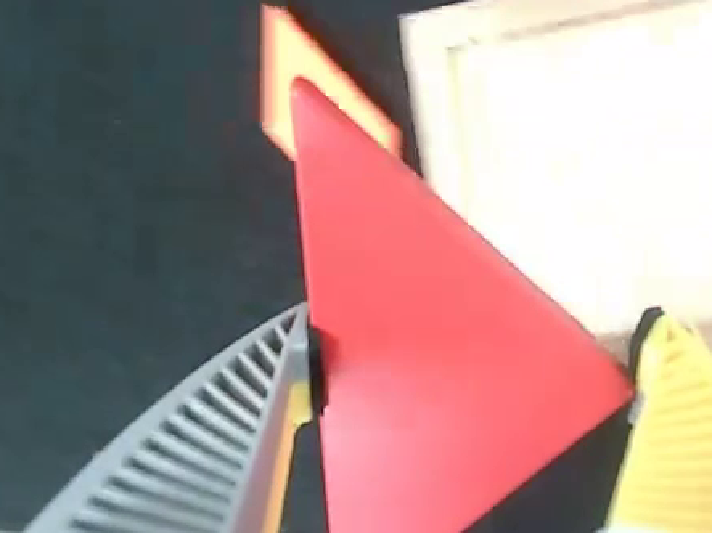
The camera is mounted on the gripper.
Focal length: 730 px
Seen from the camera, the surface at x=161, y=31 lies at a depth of 0.198 m.
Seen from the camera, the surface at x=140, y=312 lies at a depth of 0.228 m.
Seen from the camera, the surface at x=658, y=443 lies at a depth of 0.098 m.
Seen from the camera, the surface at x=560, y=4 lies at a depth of 0.188 m.
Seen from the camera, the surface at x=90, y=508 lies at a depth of 0.086 m.
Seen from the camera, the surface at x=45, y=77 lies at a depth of 0.205 m.
